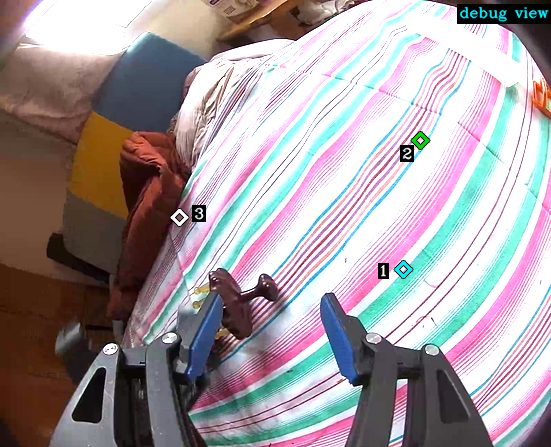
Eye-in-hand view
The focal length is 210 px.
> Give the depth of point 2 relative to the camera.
roughly 119 mm
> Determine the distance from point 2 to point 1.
roughly 100 mm
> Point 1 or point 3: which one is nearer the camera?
point 1
